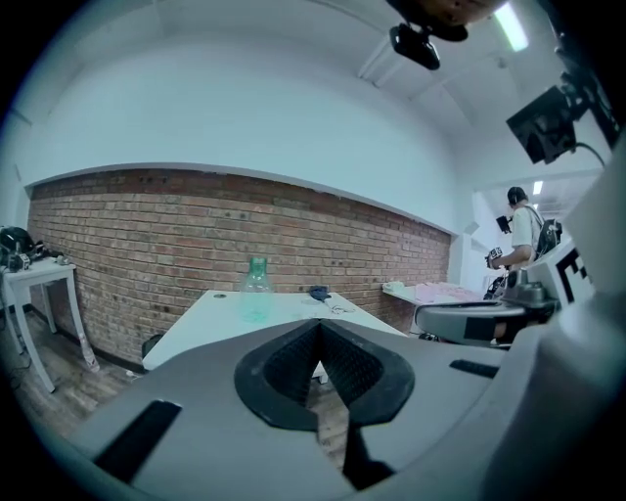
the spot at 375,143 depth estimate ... 92 centimetres.
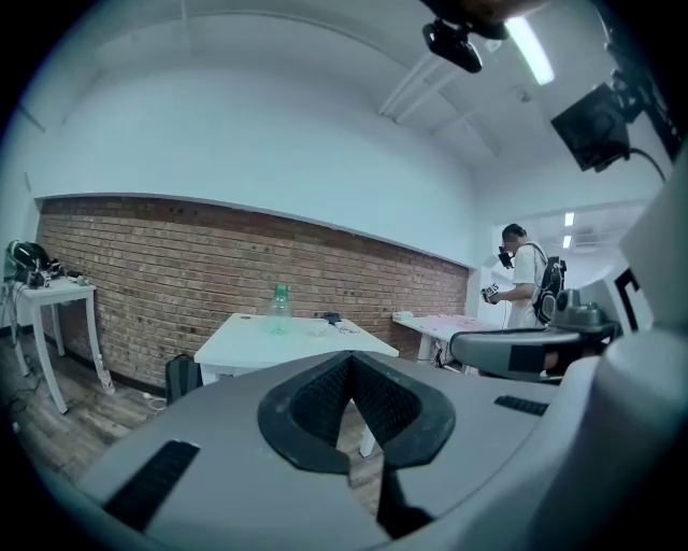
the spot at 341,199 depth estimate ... 103 centimetres.
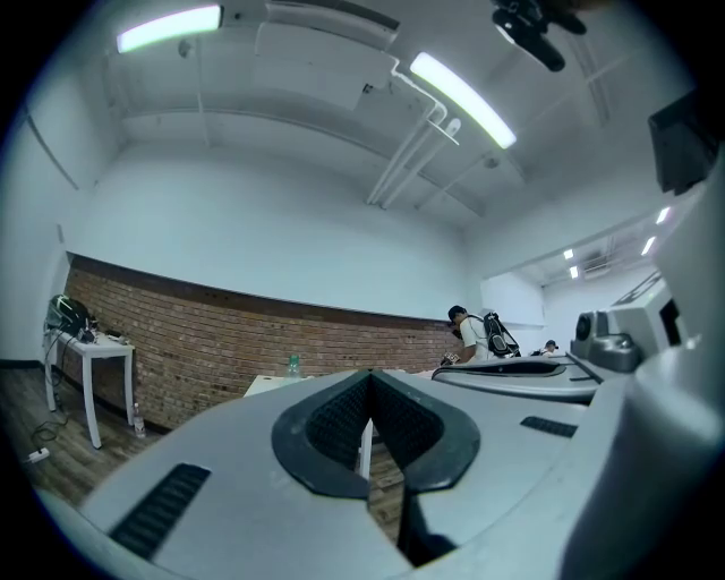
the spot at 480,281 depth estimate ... 223 centimetres.
